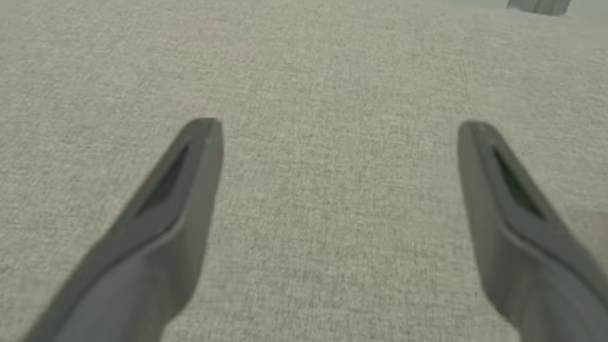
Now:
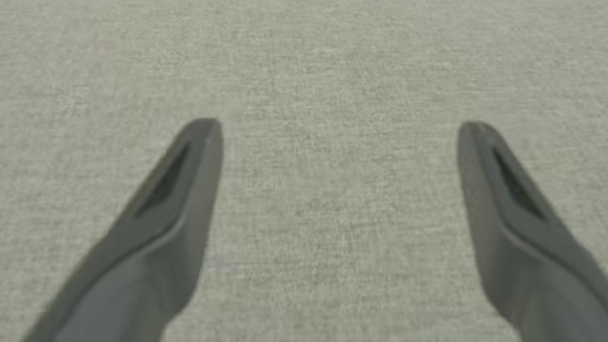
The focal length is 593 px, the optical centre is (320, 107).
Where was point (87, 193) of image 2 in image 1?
[341, 138]
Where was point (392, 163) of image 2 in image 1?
[559, 157]
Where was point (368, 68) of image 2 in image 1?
[538, 88]
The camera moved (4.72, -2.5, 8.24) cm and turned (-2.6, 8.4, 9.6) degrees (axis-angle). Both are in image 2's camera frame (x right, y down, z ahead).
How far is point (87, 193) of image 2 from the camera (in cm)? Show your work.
Match in image 1: (341, 138)
Lens distortion: small
Corrected for the turn = (341, 138) rotated by (2.6, -8.4, -9.6) degrees = (257, 115)
Disparity in x = 257 - 87 = 170 px
Pixels from centre = 257 - 320 = -63 px
Depth = (focal length * move right - pixels from centre * move ahead) / disparity = (593 * 4.72 - (-63) * 8.24) / 170 = (2798.96 - (-519.12)) / 170 = 3318.08 / 170 = 19.5 cm
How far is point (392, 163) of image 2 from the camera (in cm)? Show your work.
Match in image 1: (559, 157)
Lens distortion: small
Corrected for the turn = (559, 157) rotated by (2.6, -8.4, -9.6) degrees = (466, 97)
Disparity in x = 466 - 392 = 74 px
Pixels from centre = 466 - 320 = 146 px
Depth = (focal length * move right - pixels from centre * move ahead) / disparity = (593 * 4.72 - 146 * 8.24) / 74 = (2798.96 - 1203.04) / 74 = 1595.92 / 74 = 21.6 cm
